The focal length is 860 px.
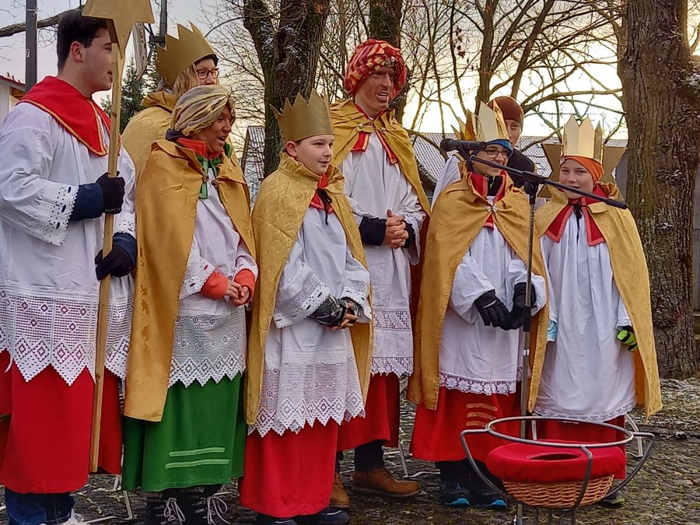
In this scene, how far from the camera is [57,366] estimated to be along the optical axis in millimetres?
3367

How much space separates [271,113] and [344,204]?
4954mm

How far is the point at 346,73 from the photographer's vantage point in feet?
16.9

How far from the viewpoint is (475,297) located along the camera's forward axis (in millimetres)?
4551

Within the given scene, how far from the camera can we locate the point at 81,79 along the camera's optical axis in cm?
363

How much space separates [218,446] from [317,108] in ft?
5.59

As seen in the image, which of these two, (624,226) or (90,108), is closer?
(90,108)

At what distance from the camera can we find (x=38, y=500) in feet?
11.3

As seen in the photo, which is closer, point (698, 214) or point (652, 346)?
point (652, 346)

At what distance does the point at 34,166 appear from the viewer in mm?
3395

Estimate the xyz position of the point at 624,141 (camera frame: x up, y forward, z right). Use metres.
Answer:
(2.66, 18.89, 6.04)

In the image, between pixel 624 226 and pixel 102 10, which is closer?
pixel 102 10

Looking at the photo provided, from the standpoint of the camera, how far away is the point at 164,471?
3.74 m

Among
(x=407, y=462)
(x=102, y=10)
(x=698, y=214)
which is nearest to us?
(x=102, y=10)

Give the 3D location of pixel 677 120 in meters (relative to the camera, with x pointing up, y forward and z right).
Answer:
(1.34, 8.11, 3.10)

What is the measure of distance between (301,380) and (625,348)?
1.93 metres

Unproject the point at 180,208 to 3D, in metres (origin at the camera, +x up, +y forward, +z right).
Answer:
(0.24, 3.79, -0.75)

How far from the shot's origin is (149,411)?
11.9 feet

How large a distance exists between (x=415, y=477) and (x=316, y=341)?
170 cm

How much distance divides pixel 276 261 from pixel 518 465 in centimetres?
156

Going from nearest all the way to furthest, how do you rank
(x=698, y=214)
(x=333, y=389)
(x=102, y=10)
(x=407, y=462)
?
(x=102, y=10) < (x=333, y=389) < (x=407, y=462) < (x=698, y=214)

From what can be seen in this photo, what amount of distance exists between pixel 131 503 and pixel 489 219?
2.56m

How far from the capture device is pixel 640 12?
8117 mm
